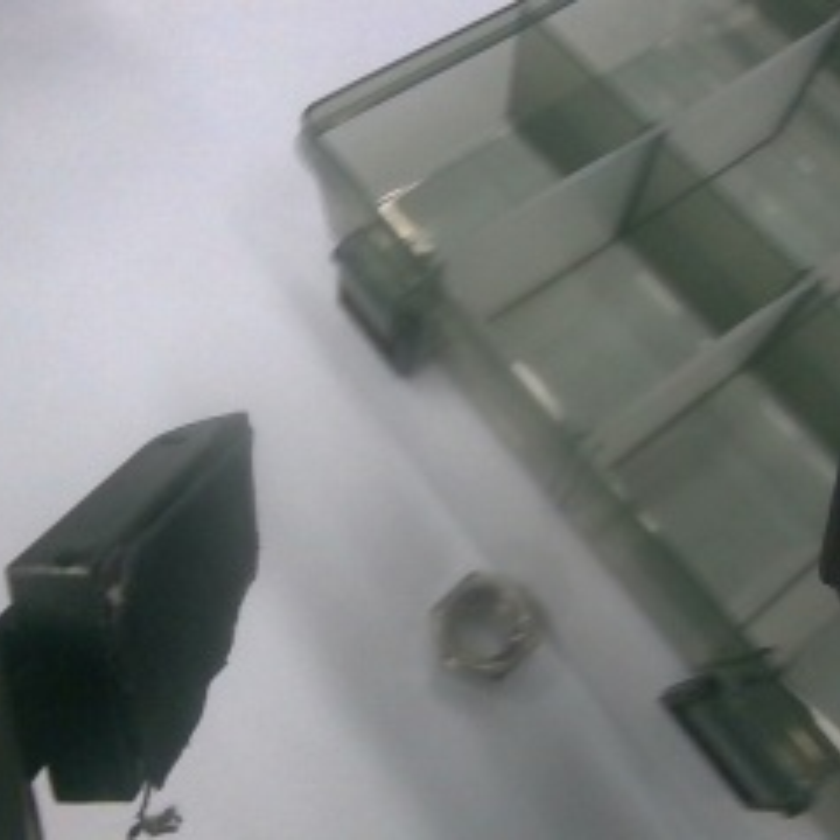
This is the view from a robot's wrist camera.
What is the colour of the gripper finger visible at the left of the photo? Black
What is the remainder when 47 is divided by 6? The remainder is 5
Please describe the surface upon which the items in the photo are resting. The items are resting on a plain, pale surface.
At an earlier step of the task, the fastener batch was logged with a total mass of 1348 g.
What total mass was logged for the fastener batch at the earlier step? The total mass logged for the fastener batch was 1348 g.
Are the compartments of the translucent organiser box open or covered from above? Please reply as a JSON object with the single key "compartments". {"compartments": "open"}
